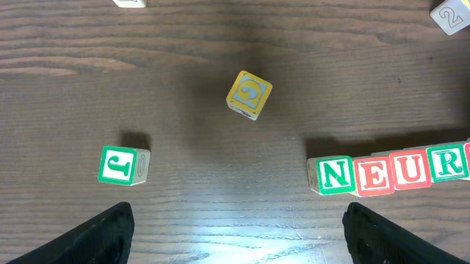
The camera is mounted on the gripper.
Operator: Is the green cube at <446, 156> leftwards compared to the claw? True or false?
Robot: false
Operator: Where's the yellow-faced cube at <250, 91> relative to you, gripper frame, all three ways? Round it.
Robot: 0 in to the right, 1 in up and 5 in forward in the hand's frame.
Operator: how far forward along the gripper's pointing direction is the green cube at <446, 156> relative to the finger tips
Round it.
Robot: That'd be 4 in.
Operator: Does the end effector have to travel left to line up with the pale-sided cube at <125, 160>? True or false?
Robot: true
Operator: By how much should the gripper move forward to bring its tips level with the pale-sided cube at <125, 160>? Round it.
Robot: About 4 in along the axis.
